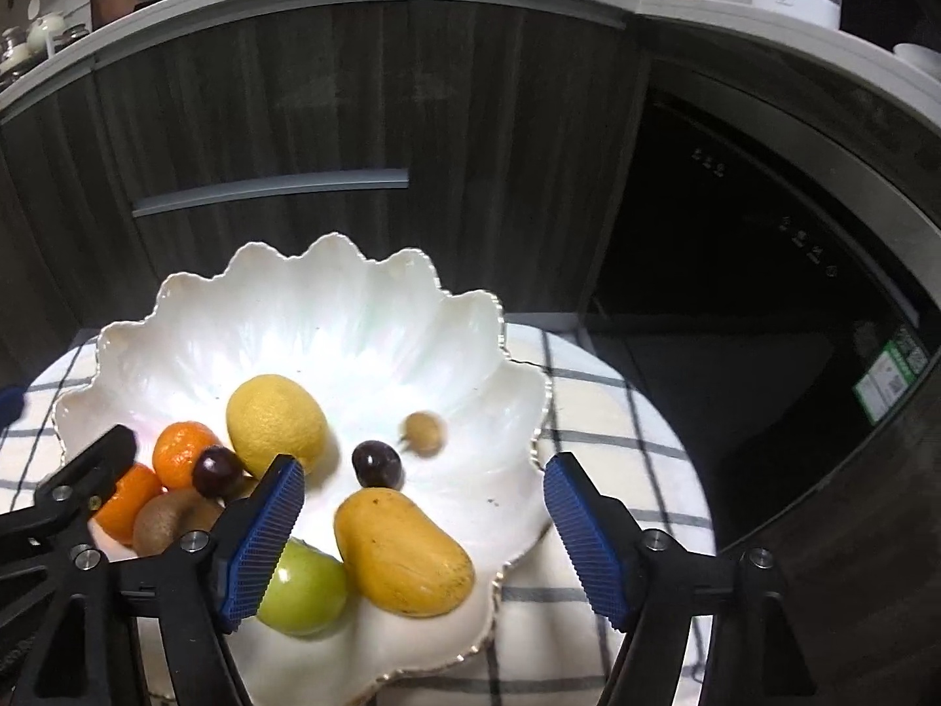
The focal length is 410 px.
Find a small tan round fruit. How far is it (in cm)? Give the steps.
Location: (424, 426)
Edge pixels: (424, 411), (424, 457)
Size in the image = 457 - 411 = 46 px
True size ~ 2.7 cm
Distance = focal length * true size / size in the image = 410 * 2.7 / 46 = 24.1 cm
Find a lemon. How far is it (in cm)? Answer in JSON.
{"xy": [277, 424], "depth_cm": 18.8}
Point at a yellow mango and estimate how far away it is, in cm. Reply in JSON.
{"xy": [405, 551], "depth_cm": 15.0}
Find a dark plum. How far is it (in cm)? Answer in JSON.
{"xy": [218, 469], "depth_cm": 17.4}
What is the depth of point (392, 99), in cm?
57.0
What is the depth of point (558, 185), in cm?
69.0
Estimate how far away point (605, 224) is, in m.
0.738
